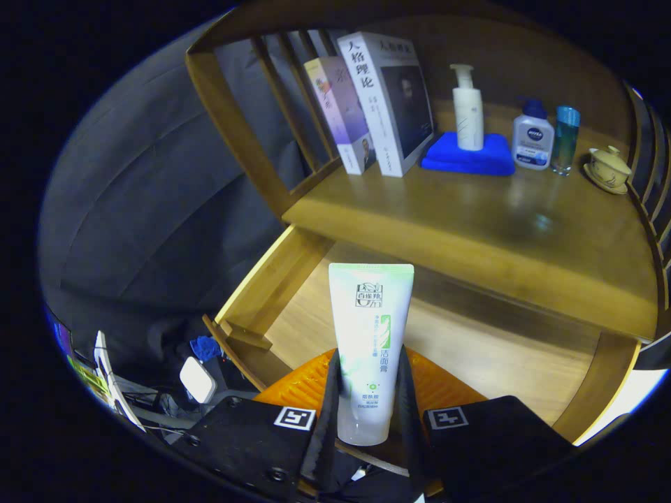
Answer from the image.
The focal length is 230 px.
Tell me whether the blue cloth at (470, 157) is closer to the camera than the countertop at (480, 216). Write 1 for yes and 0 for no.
0
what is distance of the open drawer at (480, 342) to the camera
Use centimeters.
approx. 21.7 centimeters
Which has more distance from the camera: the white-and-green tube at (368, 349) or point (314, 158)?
point (314, 158)
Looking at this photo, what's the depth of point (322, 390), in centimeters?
approx. 8.6 centimeters
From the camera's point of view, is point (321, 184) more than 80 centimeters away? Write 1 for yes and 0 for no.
0
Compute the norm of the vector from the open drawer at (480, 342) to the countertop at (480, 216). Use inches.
approx. 6.9 inches
